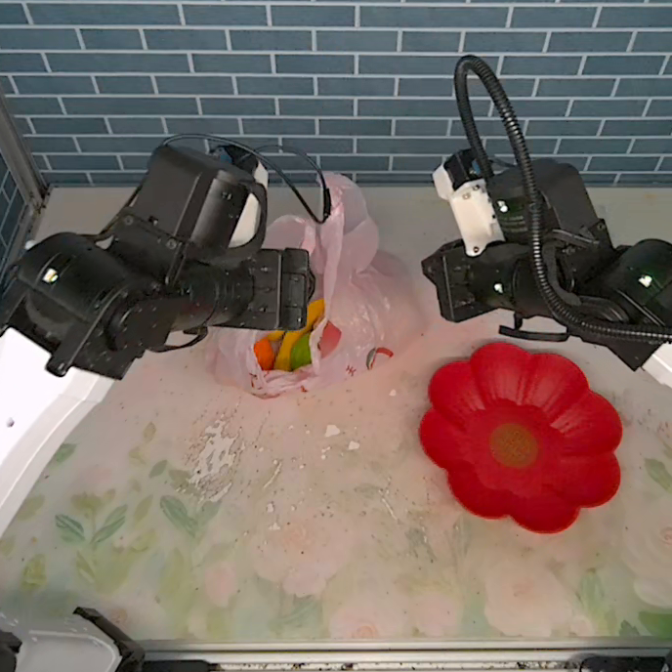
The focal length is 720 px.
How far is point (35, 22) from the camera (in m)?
1.026
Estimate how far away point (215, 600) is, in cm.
81.8
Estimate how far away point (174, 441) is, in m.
0.943
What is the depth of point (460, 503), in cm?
84.0
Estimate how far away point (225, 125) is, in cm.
117.1
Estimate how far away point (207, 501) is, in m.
0.889
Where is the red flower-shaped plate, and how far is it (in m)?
(522, 437), 0.947 m
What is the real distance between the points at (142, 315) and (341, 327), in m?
0.484
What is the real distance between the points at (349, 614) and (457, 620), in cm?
12.2
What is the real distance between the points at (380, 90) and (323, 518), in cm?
62.8
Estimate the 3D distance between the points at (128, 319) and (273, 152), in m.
0.828
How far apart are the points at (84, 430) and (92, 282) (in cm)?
62.4
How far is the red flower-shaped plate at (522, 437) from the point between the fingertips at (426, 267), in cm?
34.5
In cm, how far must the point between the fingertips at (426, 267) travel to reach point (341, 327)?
19.5
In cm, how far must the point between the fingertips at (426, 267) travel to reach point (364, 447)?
32.2
